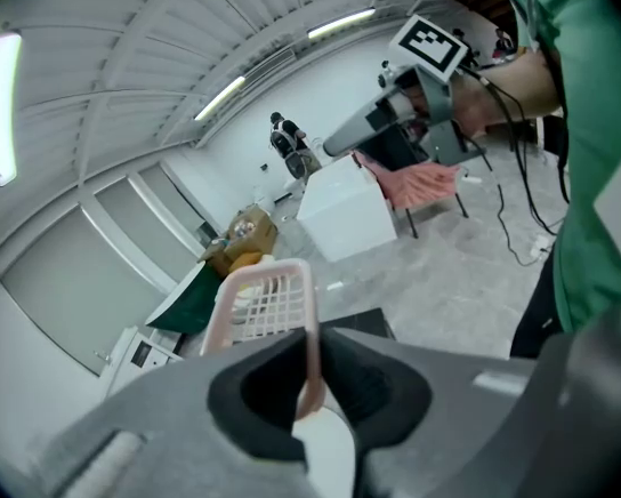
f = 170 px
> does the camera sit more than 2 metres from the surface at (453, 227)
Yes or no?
No
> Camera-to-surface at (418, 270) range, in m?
Looks like 1.19 metres.
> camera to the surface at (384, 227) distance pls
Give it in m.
Around 1.48 metres.
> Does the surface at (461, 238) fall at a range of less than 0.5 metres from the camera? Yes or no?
No
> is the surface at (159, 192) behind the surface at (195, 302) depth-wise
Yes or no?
Yes
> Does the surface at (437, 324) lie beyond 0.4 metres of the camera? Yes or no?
Yes
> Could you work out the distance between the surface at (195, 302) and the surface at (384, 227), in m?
Approximately 2.46 metres.
